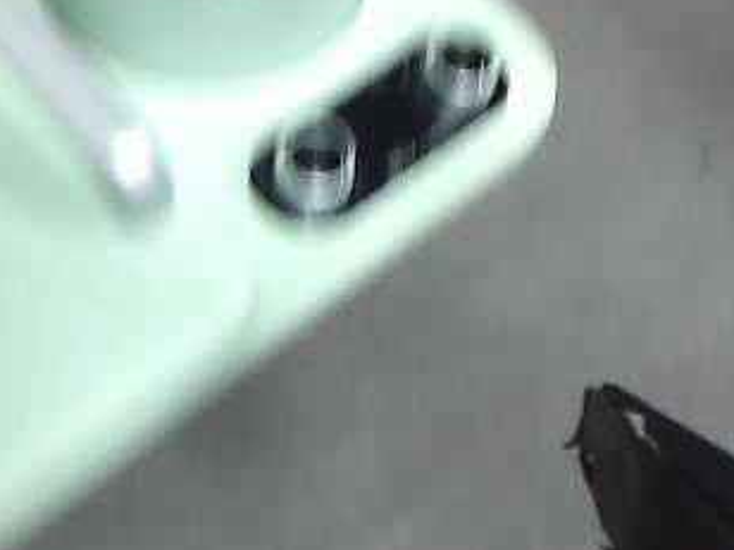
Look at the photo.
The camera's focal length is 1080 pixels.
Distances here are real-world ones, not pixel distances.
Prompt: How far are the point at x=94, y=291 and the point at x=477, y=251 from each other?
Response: About 20.1 cm

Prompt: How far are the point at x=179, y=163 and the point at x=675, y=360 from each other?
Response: About 24.0 cm

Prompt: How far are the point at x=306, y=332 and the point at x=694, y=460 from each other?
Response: About 38.4 cm

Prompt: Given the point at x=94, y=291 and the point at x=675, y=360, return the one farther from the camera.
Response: The point at x=675, y=360

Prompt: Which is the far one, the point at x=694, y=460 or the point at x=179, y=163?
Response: The point at x=179, y=163

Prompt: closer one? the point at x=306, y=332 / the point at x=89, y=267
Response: The point at x=89, y=267

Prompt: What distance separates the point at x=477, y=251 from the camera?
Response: About 51.5 cm

